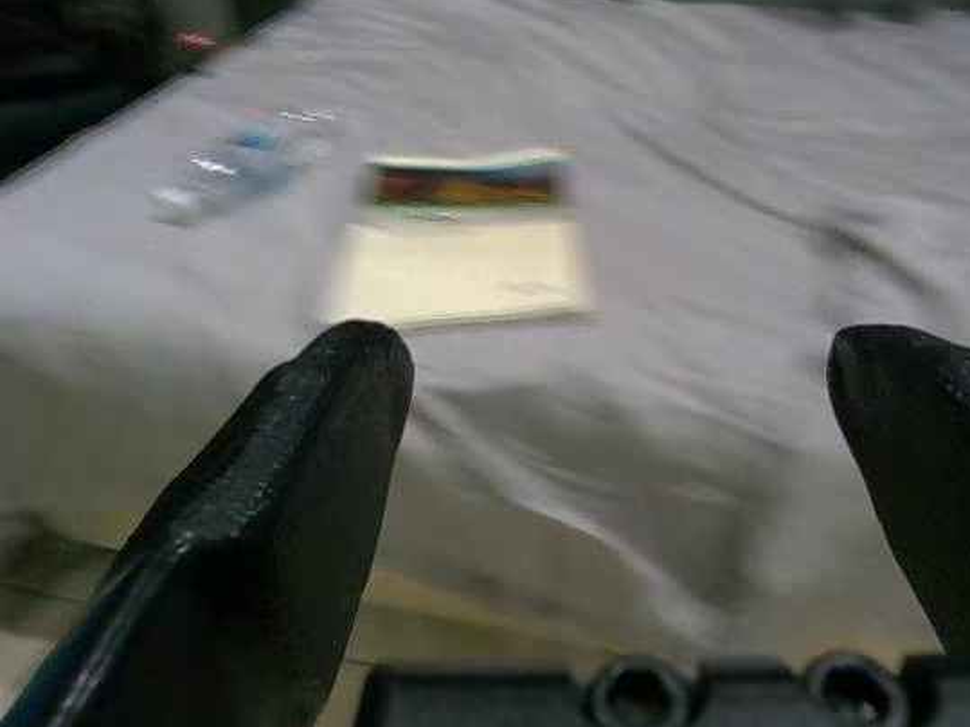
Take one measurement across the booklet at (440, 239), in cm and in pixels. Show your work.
Physical size ≈ 20.7 cm
Opposite edges: (343, 243), (581, 235)
Size in the image = √((581 − 343)² + (243 − 235)²) = 238 px
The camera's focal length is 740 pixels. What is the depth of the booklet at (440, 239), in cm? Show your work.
Depth = focal length × physical size ÷ size in the image = 740 × 20.7 ÷ 238 = 64.4 cm
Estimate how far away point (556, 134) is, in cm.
84.3
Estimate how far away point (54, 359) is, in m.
0.56
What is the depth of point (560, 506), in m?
0.53
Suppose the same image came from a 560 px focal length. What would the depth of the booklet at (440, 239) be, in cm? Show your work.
Depth = focal length × physical size ÷ size in the image = 560 × 20.7 ÷ 238 = 48.7 cm
